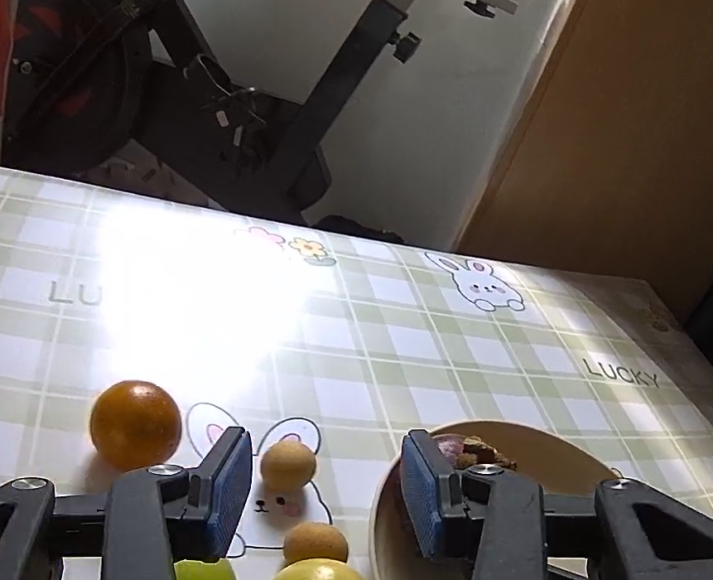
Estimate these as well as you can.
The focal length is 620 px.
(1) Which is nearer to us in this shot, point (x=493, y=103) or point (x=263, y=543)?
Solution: Pretty sure it's point (x=263, y=543).
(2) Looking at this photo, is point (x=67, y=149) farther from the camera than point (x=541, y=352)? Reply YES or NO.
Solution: YES
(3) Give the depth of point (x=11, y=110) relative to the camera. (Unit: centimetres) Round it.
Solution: Its depth is about 111 centimetres.
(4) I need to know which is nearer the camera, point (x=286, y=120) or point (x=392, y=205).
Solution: Point (x=286, y=120).
